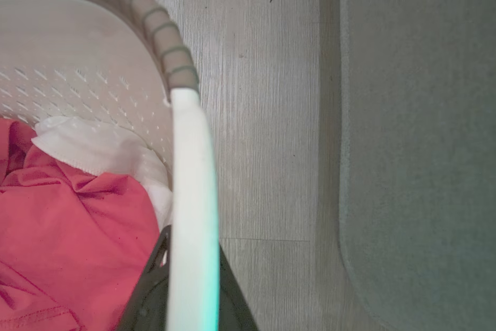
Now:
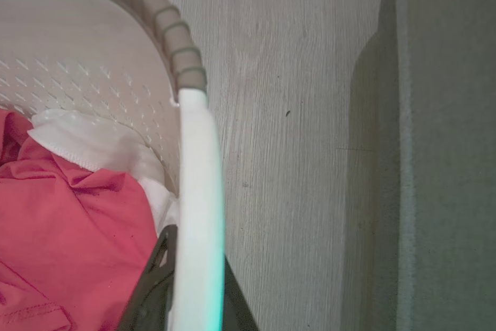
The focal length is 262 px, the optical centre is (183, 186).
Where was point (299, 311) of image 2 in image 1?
[272, 148]
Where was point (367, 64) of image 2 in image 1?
out of view
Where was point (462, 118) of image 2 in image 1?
out of view
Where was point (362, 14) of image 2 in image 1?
out of view
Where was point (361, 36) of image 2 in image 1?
out of view
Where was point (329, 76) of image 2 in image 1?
out of view
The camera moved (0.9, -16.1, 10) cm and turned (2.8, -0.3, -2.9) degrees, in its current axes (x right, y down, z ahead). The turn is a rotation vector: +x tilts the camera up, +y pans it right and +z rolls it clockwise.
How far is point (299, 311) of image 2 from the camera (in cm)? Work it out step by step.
Same point in image 1: (272, 148)
Lens distortion: small
With the camera's turn undone = (272, 148) rotated by (-2.8, 0.3, 2.9) degrees = (275, 165)
Shift in y = 165 - 311 = -146 px
Pixels from centre = 165 - 186 = -21 px
Depth = (focal length · move down - pixels from centre · move ahead) / shift = (262 · (-16.1) - (-21) · 10) / (-146) = (-4218.2 - (-210)) / (-146) = -4008.2 / (-146) = 27.5 cm
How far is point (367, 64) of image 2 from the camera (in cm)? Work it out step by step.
Same point in image 1: out of view, so can't triangulate
Depth ≈ 30.7 cm
